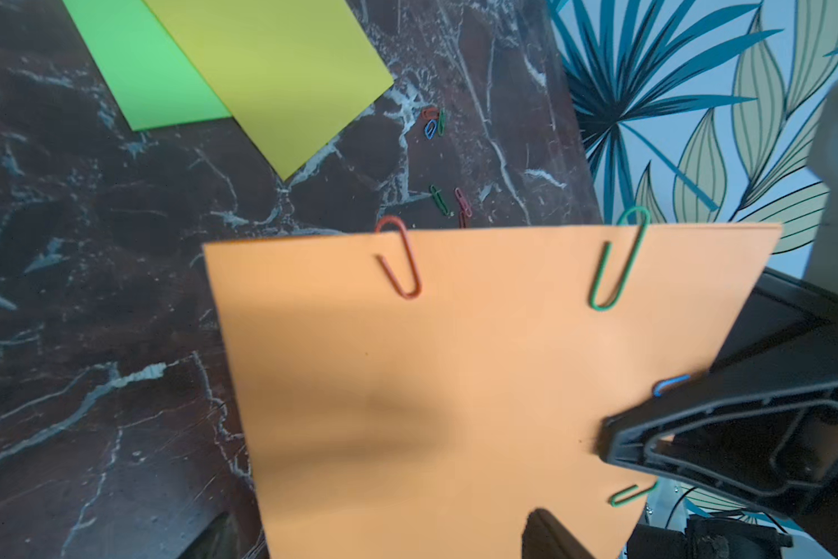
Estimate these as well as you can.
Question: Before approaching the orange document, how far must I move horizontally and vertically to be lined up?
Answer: Right 13 millimetres and up 13 millimetres.

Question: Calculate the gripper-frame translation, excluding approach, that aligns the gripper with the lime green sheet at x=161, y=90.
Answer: Left 111 millimetres and up 95 millimetres.

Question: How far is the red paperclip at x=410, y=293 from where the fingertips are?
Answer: About 55 millimetres.

